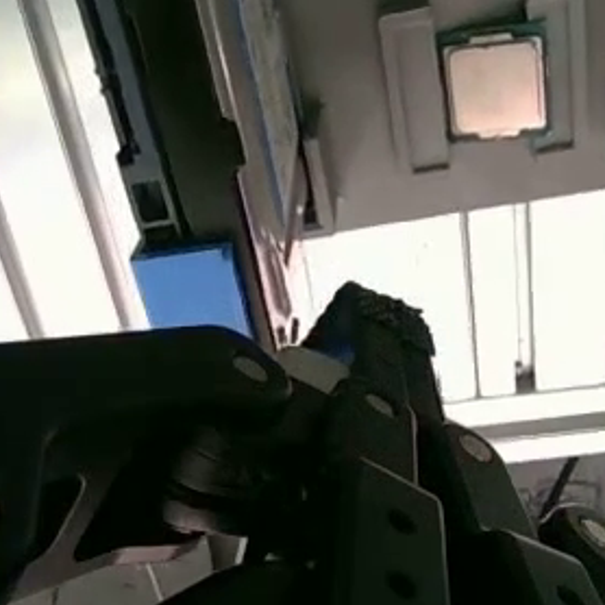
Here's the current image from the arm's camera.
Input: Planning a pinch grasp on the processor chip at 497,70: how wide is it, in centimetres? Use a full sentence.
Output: For the processor chip at 497,70, the width is 3.2 cm.
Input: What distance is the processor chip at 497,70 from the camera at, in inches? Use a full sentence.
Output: Along the camera's viewing axis, the processor chip at 497,70 is 11.2 in out.
